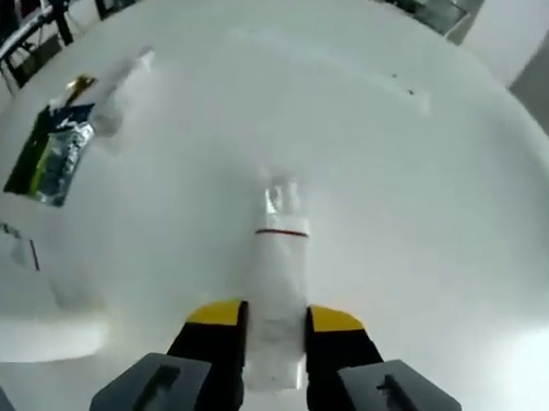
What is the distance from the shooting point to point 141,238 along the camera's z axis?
13.2 centimetres

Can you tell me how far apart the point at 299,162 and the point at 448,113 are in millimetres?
238

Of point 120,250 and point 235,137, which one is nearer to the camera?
point 120,250

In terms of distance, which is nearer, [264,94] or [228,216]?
[228,216]

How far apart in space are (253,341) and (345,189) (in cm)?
11.7

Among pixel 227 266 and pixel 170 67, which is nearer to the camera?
pixel 227 266

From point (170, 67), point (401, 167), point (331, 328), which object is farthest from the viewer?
point (170, 67)

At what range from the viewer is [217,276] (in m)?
0.128

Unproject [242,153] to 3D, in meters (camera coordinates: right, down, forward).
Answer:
(-0.023, -0.038, 0.164)

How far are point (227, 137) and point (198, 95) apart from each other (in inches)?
2.50

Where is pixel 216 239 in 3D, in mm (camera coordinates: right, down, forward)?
(-35, 21, 137)

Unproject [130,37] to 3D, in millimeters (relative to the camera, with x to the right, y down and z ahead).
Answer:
(-243, -278, 251)

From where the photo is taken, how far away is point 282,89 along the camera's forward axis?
19.9 centimetres

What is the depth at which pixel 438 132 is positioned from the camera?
0.667 feet

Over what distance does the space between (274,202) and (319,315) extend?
0.078 meters

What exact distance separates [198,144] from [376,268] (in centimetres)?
15.5

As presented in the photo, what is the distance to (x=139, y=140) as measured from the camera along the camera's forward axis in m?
0.163

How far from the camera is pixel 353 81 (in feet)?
0.718

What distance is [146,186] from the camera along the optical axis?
0.147m

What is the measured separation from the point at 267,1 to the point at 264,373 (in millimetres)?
549

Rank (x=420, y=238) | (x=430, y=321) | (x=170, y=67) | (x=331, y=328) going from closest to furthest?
(x=331, y=328), (x=430, y=321), (x=420, y=238), (x=170, y=67)

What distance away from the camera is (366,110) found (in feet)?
0.653

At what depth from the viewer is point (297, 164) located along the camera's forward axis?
16.5 centimetres
